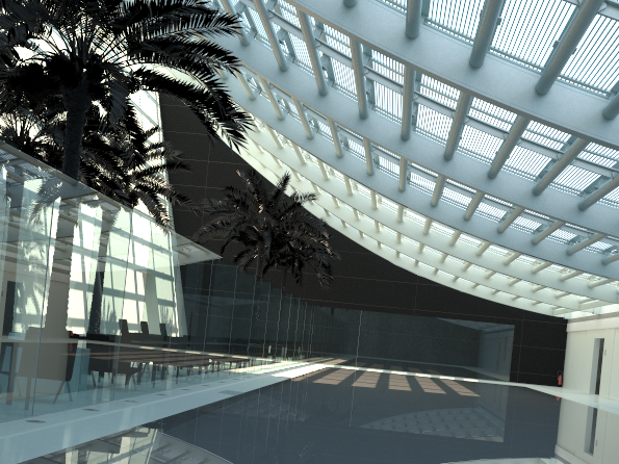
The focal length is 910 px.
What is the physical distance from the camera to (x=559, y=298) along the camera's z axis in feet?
118

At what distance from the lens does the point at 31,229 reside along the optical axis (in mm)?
9344

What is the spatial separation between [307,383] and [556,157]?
1032 centimetres

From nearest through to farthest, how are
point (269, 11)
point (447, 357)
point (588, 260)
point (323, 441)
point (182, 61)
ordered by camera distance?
point (323, 441)
point (182, 61)
point (269, 11)
point (588, 260)
point (447, 357)

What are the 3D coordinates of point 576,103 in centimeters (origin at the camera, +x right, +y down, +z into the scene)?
(359, -171, 1234)

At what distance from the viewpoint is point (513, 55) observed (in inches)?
495

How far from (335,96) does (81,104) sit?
6.68 meters

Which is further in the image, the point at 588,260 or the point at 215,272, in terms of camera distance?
the point at 588,260

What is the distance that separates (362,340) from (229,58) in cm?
2880

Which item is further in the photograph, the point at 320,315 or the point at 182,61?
the point at 320,315

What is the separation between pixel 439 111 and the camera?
51.5ft

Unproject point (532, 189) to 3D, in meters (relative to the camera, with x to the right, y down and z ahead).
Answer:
(4.47, -0.83, 18.30)

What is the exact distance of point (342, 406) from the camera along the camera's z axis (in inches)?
638

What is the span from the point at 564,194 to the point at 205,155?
93.3 ft

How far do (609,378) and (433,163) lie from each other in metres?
18.1

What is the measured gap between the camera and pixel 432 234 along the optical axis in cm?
3052

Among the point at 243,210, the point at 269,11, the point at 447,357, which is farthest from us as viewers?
the point at 447,357

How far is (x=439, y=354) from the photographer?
41.2 meters

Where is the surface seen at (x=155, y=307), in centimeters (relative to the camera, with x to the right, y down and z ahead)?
(-241, 119, 1425)

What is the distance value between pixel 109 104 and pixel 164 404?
423cm

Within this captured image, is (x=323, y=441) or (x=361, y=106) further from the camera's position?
(x=361, y=106)

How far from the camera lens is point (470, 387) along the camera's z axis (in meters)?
31.5

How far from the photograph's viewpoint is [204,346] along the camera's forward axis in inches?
714
